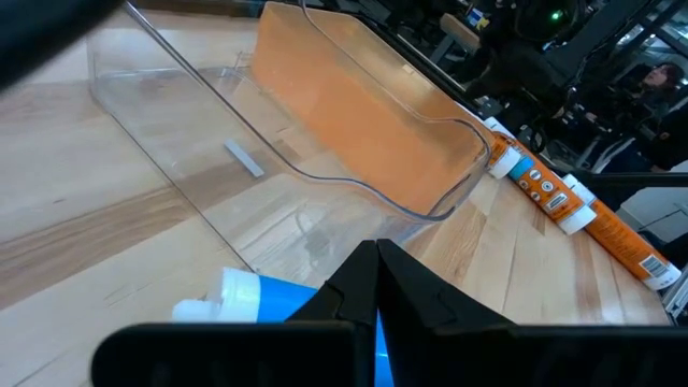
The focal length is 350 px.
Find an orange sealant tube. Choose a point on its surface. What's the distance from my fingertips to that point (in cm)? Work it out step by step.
Where the fingertips would meet: at (379, 257), depth ≈ 11.0 cm
Orange sealant tube: at (613, 232), depth ≈ 58.2 cm
Ahead = object depth - fingertip depth = 58.2 - 11.0 = 47.2 cm
Right of the fingertips ≈ 44.0 cm
Down from the fingertips ≈ 4.3 cm
Total distance = √(ahead² + right² + down²) = √(47.2² + 44.0² + 4.3²) = 64.7 cm
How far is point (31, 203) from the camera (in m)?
0.17
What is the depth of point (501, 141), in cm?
54.4
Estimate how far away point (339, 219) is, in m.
0.29
